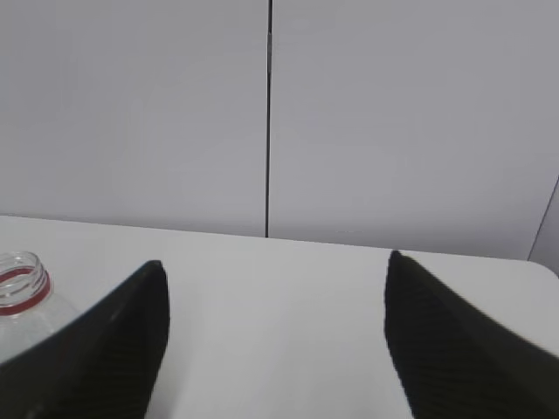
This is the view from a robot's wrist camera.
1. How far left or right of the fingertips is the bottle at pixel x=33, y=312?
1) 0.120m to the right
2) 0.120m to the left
2
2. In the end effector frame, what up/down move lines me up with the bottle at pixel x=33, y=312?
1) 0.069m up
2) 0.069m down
2
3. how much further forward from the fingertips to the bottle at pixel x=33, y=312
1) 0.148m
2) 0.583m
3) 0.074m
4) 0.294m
3
